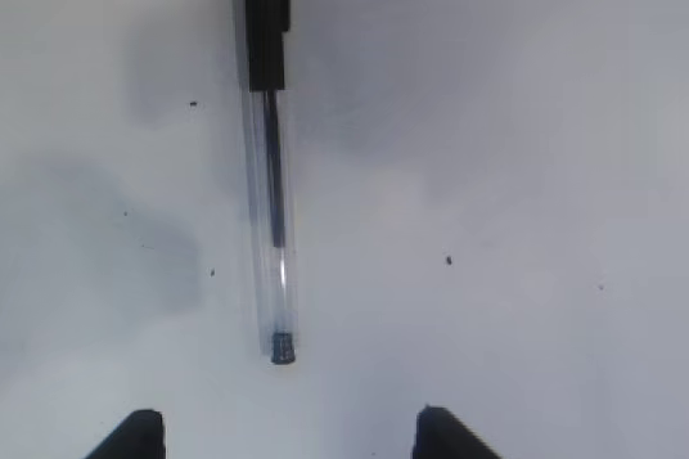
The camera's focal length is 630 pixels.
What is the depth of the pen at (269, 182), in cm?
19.2
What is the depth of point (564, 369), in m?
0.219
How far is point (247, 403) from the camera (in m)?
0.208
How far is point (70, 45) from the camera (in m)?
0.179
